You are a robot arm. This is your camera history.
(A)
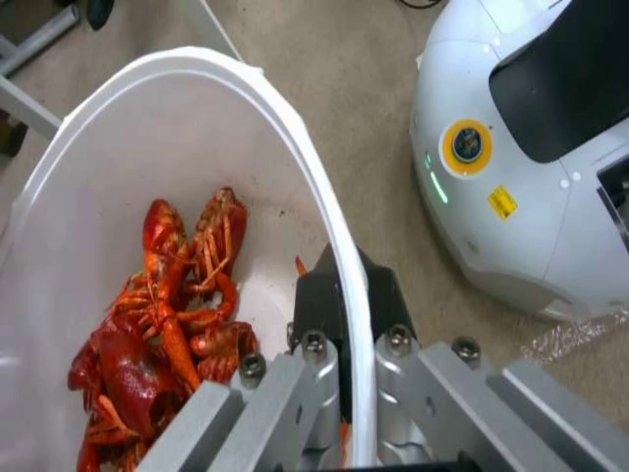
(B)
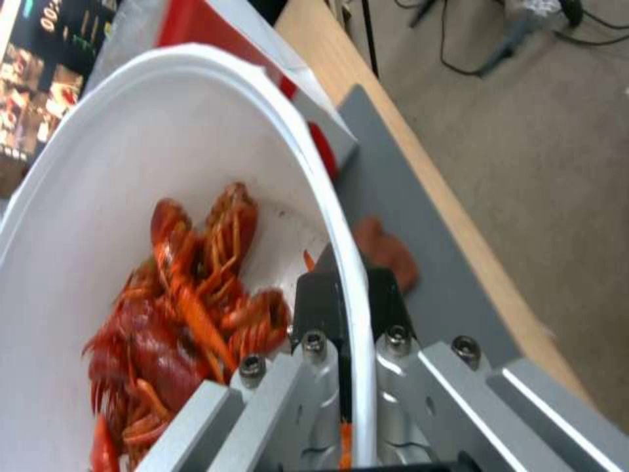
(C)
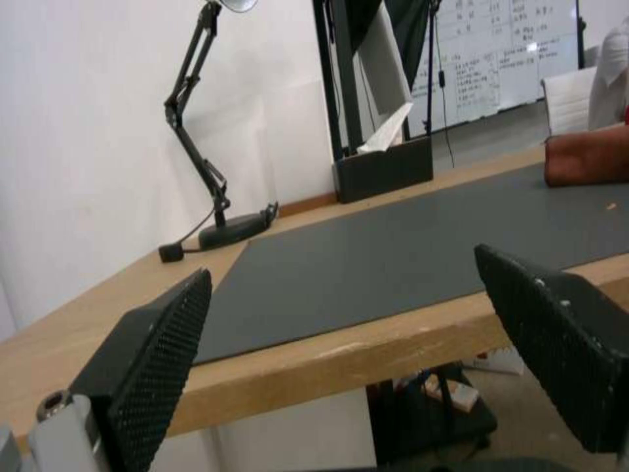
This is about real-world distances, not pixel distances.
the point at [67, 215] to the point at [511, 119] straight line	279 centimeters.
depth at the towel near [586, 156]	44 centimeters.
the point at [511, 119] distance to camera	246 centimeters.
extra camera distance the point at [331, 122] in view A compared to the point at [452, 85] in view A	32 centimeters.
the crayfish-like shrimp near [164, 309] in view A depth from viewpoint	21 centimeters.
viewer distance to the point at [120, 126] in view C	83 centimeters.
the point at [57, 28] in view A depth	137 centimeters.
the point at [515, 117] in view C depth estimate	245 centimeters.
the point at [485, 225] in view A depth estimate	56 centimeters.
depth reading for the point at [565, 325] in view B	88 centimeters.
